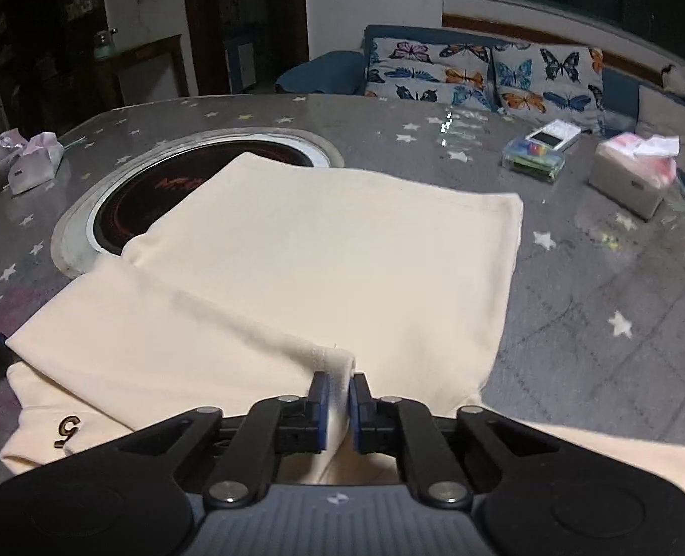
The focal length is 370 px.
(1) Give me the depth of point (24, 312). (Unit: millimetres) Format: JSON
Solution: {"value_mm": 219}
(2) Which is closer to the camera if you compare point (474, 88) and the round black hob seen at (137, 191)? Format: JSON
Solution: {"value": "round black hob seen at (137, 191)"}
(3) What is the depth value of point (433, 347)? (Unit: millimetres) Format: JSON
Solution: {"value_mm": 183}
